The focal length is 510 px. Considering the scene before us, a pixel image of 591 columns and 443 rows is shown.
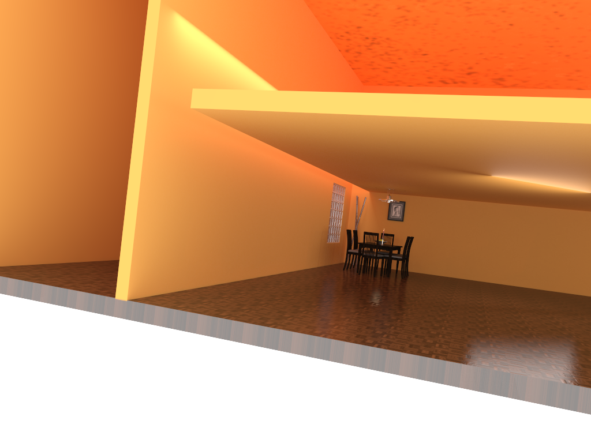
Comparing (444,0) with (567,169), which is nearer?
(567,169)

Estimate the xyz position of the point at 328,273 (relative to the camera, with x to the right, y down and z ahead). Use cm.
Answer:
(57, 91, 894)

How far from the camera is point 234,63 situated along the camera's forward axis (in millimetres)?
5889

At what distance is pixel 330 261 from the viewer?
10.9m

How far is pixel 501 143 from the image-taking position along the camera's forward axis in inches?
173

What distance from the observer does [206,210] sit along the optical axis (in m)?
5.65

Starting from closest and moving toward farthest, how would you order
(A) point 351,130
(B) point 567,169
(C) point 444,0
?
(A) point 351,130
(B) point 567,169
(C) point 444,0

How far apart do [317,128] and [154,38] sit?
1.63 metres

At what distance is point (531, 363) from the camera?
12.5 ft

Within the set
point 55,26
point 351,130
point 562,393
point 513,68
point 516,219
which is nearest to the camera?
point 562,393

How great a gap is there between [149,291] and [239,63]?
9.43 feet

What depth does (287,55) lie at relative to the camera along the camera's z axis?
24.2ft

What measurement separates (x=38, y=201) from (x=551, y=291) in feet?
31.6

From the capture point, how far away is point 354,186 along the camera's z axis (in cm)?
1202

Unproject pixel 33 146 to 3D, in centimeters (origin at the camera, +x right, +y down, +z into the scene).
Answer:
(-298, -85, 584)

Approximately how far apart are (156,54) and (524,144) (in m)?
3.27

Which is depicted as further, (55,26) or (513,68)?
(513,68)

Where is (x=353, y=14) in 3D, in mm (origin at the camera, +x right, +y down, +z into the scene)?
(913, -3266, 8057)

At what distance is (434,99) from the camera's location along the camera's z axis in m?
3.70

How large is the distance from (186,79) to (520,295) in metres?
6.96

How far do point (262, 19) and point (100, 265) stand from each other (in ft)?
12.4

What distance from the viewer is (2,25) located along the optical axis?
17.4 ft

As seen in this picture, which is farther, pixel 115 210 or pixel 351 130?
pixel 115 210
